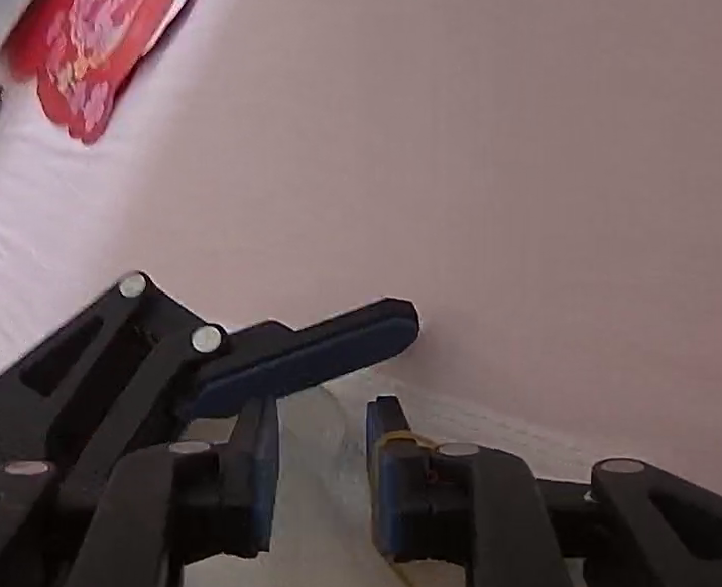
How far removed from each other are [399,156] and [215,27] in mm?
144

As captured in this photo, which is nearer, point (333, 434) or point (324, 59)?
point (333, 434)

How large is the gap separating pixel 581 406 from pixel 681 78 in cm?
8.0

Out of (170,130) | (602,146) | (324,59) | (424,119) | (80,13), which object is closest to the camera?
(602,146)

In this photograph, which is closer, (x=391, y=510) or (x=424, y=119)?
(x=391, y=510)

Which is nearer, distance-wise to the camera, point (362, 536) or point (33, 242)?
point (362, 536)

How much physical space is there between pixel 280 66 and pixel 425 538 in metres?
0.21

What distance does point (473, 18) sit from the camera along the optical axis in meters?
0.21

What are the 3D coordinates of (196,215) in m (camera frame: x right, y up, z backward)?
(-0.062, 0.029, -0.279)

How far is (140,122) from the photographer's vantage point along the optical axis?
33.4 cm

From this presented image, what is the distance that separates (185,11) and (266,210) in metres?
0.15

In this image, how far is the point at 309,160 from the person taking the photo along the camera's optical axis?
0.804 ft

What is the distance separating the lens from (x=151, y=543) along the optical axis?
0.235ft

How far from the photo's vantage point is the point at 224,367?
17.2 centimetres

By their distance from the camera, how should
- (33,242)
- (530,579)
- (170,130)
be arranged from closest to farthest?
(530,579), (170,130), (33,242)

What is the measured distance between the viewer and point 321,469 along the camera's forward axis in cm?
20.0

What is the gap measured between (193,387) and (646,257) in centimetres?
10.7

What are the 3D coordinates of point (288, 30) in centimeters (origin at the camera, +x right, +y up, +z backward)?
(-2.7, 10.0, -27.5)

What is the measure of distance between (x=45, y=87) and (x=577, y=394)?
399mm

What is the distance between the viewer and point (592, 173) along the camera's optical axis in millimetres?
173

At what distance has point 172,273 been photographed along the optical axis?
0.28 meters

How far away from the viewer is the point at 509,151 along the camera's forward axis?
0.629ft

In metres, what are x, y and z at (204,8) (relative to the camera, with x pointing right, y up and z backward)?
(-0.072, 0.132, -0.327)
